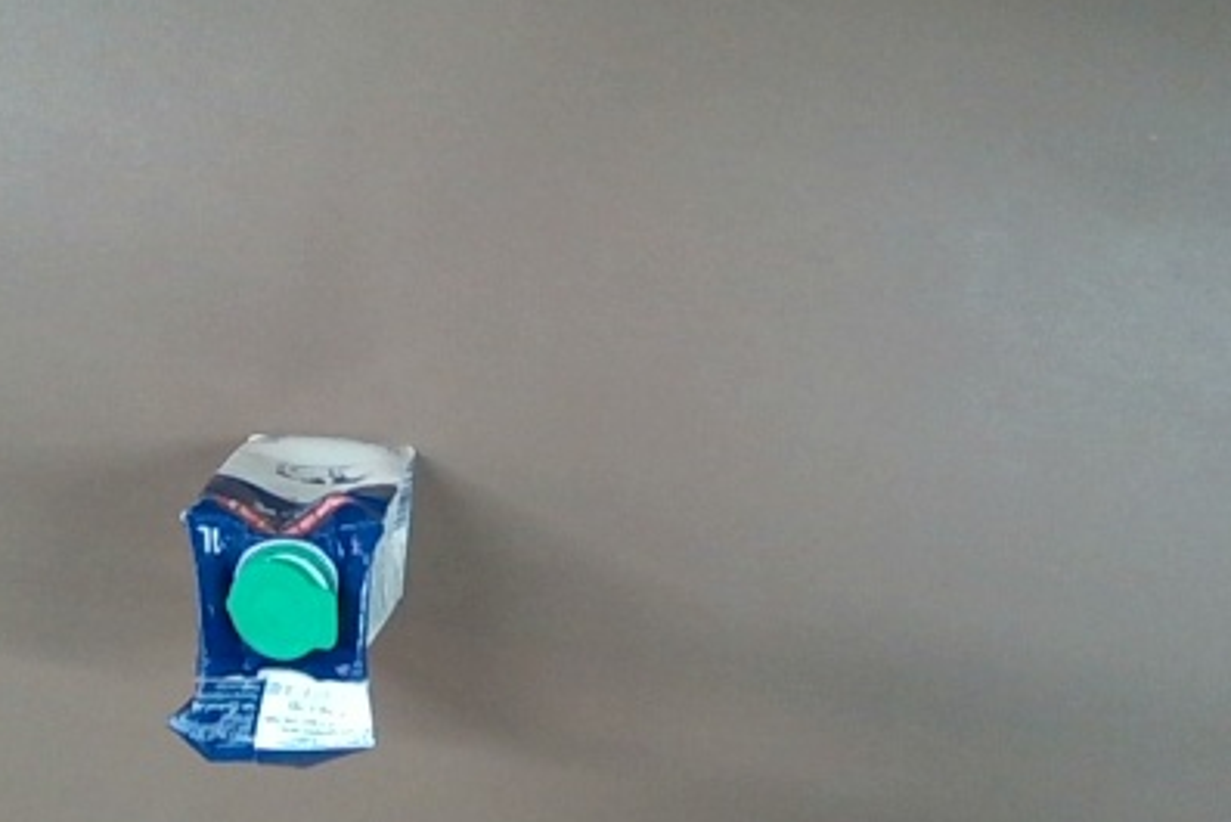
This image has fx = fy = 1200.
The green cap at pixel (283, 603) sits 334 mm from the camera.
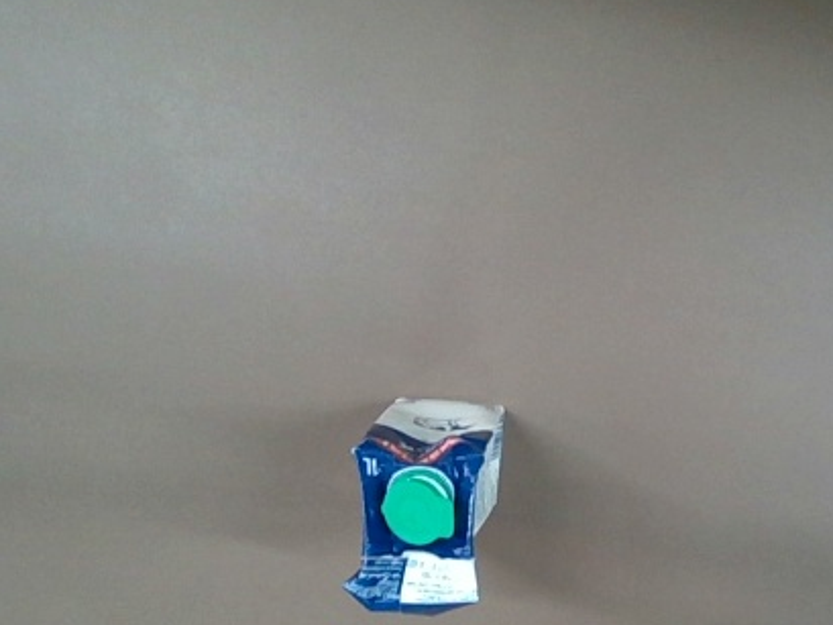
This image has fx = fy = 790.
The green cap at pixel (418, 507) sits 335 mm from the camera.
